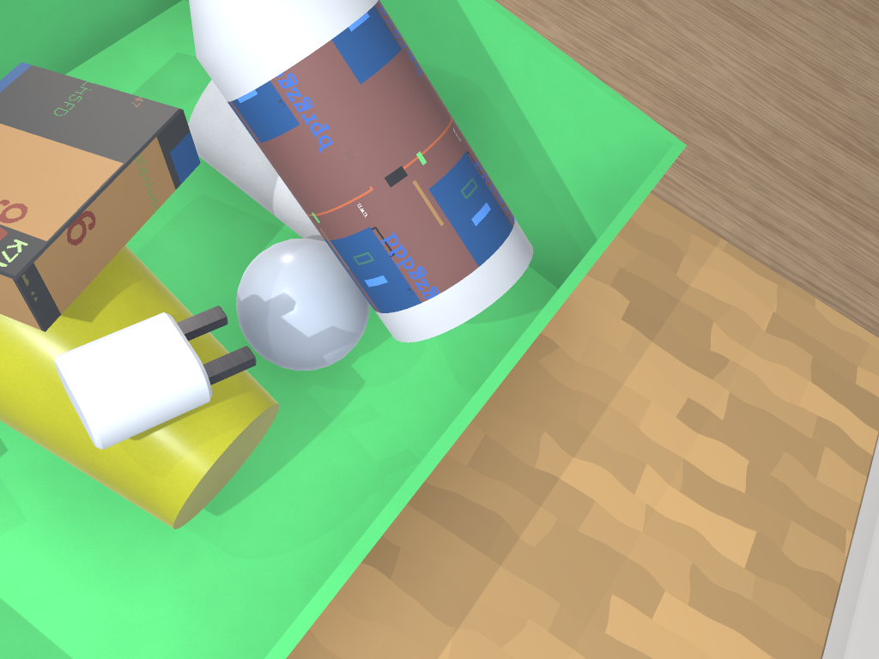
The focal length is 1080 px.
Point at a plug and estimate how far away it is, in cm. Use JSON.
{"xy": [144, 375], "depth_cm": 34.5}
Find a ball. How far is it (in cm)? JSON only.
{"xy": [300, 305], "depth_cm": 43.3}
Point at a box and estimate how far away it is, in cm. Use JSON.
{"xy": [77, 183], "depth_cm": 34.7}
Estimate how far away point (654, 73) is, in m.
2.123
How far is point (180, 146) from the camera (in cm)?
37.4
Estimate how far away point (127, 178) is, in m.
0.354
